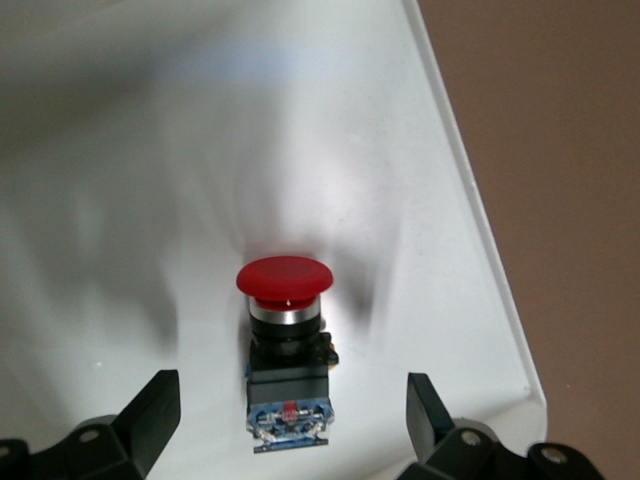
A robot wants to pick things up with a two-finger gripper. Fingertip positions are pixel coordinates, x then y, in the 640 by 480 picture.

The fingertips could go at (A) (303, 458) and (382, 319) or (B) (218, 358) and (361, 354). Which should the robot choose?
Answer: B

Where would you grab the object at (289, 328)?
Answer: [[224, 354], [355, 342]]

